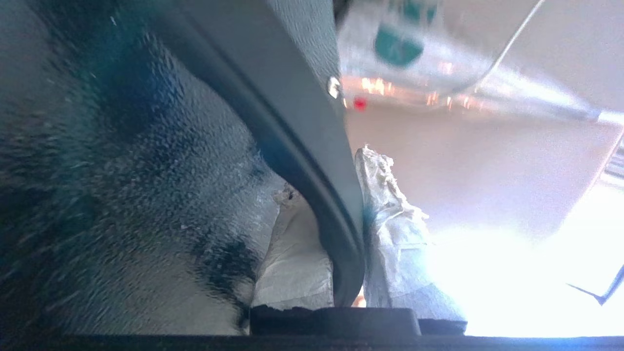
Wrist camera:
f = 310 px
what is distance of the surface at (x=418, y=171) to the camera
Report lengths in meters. 0.711 meters
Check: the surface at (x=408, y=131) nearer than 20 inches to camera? no
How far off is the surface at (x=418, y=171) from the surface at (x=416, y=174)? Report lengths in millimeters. 7 millimeters
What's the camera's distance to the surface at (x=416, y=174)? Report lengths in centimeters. 71.3 centimeters
